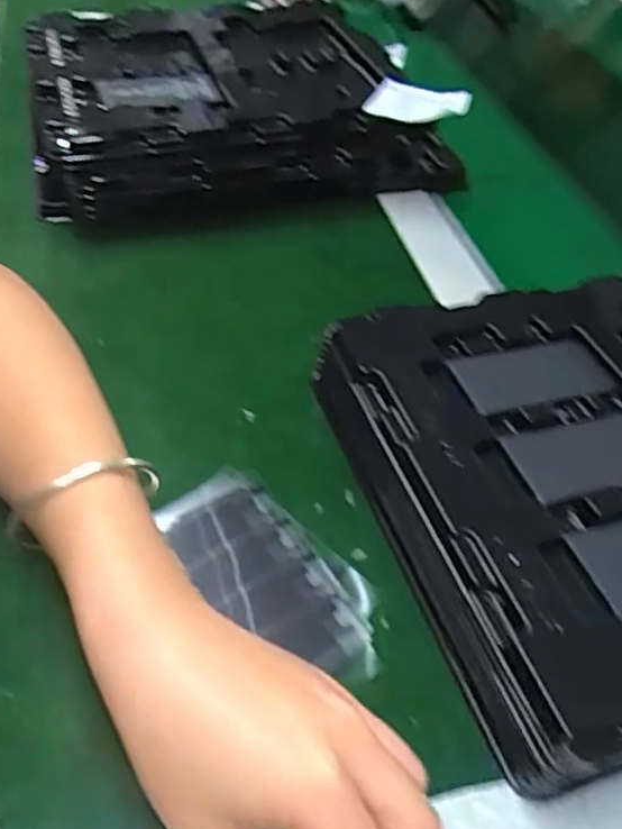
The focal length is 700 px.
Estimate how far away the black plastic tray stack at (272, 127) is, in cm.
57.4
